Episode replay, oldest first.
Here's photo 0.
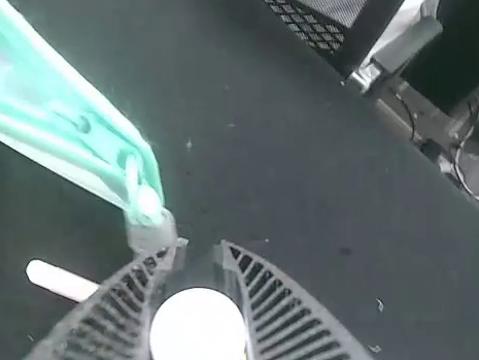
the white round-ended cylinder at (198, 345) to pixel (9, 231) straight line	24.8cm
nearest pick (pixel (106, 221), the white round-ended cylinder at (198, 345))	the white round-ended cylinder at (198, 345)
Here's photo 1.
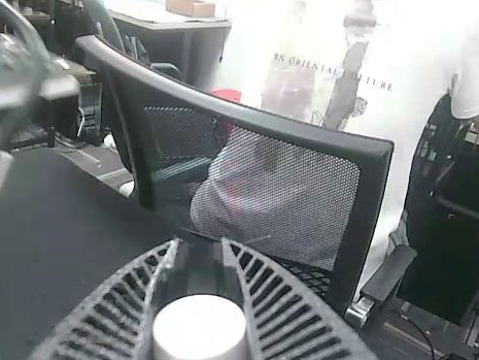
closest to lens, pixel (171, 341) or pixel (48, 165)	pixel (171, 341)
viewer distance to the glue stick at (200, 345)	10.0cm
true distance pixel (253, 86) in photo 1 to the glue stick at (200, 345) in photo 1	68.2cm
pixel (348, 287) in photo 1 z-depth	65.1cm
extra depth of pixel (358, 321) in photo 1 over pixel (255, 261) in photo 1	55.3cm
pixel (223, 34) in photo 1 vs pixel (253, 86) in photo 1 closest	pixel (253, 86) in photo 1
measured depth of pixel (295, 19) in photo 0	64.0cm
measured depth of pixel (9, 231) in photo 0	30.4cm
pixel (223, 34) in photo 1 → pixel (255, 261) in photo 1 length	243.2cm
